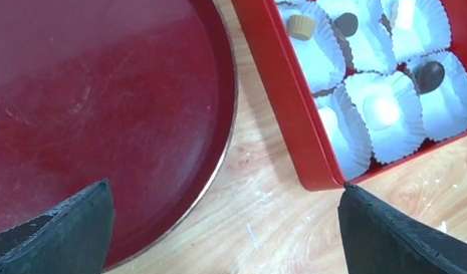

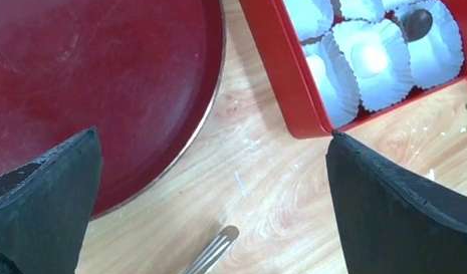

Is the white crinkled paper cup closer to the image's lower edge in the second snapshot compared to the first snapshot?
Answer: no
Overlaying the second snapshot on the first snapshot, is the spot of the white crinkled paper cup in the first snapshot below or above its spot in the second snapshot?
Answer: below
